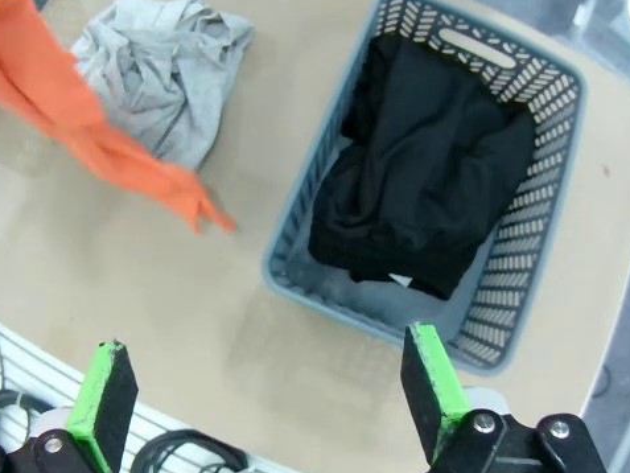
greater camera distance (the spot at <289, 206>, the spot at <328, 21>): spot at <328, 21>
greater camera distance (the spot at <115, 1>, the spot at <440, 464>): spot at <115, 1>
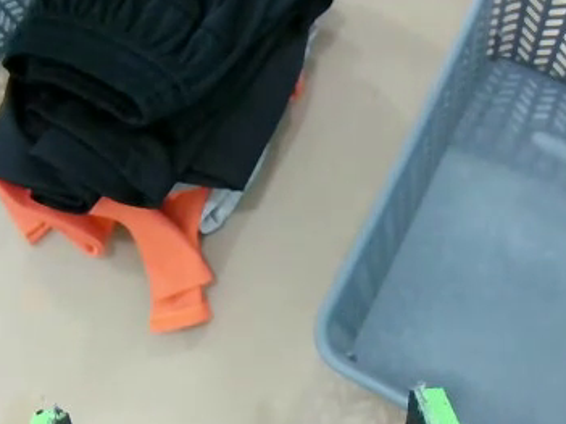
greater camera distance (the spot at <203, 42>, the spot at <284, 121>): spot at <284, 121>
